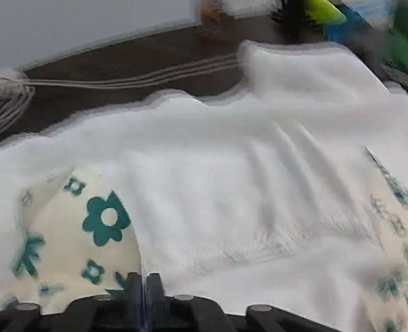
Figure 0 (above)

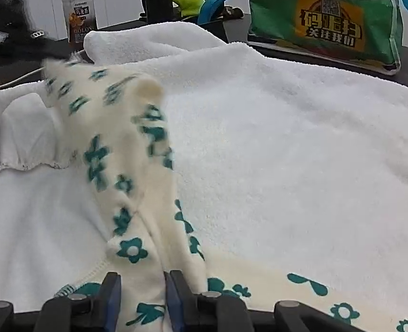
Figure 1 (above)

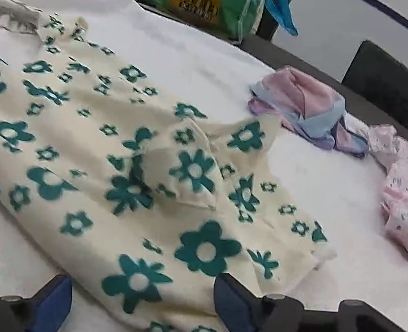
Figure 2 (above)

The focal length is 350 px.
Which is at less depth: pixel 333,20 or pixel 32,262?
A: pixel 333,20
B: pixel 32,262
B
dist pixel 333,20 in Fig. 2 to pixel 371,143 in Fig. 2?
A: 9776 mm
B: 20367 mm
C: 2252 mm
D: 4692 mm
C
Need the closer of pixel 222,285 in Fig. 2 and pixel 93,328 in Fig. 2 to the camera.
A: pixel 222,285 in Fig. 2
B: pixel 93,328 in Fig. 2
A
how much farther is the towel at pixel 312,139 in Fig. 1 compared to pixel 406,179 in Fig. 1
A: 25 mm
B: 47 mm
B
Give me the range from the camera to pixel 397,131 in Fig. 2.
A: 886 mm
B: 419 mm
A
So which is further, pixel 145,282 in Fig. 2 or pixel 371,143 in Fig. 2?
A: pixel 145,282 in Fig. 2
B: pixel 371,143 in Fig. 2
B
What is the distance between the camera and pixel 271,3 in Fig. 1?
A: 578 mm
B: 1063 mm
A
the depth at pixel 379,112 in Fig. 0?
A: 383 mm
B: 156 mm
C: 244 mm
A
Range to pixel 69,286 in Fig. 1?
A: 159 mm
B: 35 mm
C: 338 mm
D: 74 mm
A
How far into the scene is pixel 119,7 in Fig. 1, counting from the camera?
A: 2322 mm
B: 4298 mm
A
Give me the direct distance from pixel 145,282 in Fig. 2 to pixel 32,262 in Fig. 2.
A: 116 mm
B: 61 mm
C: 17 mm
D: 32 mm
B
